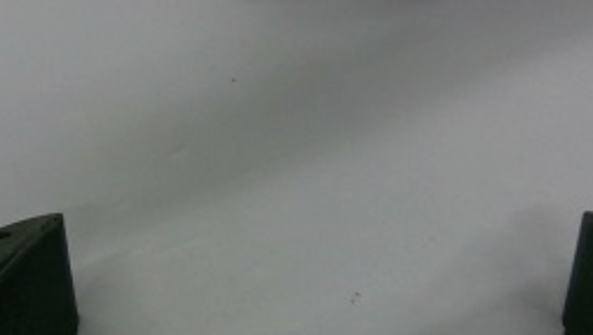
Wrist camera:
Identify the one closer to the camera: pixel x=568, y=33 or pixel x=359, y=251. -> pixel x=359, y=251
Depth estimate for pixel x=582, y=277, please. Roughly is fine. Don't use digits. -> three inches
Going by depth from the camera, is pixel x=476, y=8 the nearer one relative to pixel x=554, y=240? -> no
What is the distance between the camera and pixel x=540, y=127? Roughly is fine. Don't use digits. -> five inches
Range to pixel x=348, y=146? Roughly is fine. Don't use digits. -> five inches
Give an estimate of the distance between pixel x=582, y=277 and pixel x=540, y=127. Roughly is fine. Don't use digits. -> two inches
